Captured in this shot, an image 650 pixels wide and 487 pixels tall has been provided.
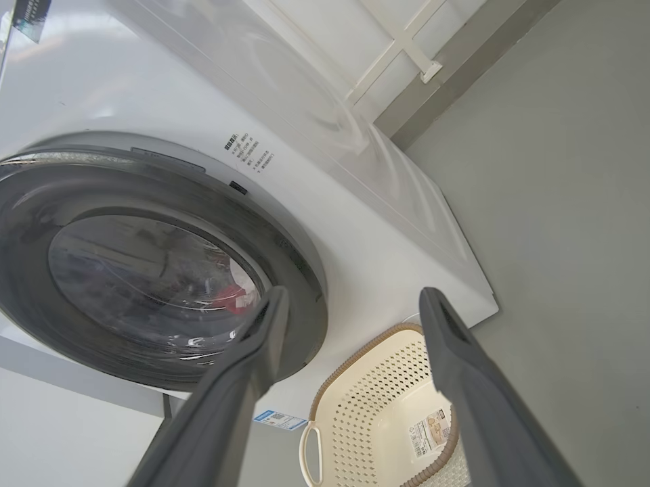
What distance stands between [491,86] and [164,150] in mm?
933

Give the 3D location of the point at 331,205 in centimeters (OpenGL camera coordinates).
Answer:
(0.7, 4.6, -40.0)

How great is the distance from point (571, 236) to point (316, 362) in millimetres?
482

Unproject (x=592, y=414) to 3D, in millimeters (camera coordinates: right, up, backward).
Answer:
(319, -204, -357)

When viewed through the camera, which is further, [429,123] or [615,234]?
[429,123]

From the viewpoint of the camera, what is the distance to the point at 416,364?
0.567 m

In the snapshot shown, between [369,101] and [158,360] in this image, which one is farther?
[369,101]

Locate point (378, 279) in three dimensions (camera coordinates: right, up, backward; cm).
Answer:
(7.6, -5.1, -47.4)

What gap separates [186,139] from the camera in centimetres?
36.0

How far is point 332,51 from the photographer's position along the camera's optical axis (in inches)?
45.83

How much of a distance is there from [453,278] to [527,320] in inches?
5.73

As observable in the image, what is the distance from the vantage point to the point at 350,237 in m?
0.429

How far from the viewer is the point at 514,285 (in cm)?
54.0

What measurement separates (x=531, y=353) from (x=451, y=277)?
0.536 ft

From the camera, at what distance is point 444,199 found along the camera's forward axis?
2.589 feet

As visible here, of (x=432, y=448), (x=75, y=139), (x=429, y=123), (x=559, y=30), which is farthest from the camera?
(x=429, y=123)

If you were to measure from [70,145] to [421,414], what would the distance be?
2.000 feet

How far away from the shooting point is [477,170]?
789 millimetres

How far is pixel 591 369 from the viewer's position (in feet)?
1.254

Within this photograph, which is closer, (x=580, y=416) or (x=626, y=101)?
(x=580, y=416)

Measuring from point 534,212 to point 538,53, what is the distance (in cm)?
51.7

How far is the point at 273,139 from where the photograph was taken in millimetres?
357

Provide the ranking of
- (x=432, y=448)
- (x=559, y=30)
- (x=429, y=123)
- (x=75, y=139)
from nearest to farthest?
(x=75, y=139)
(x=432, y=448)
(x=559, y=30)
(x=429, y=123)
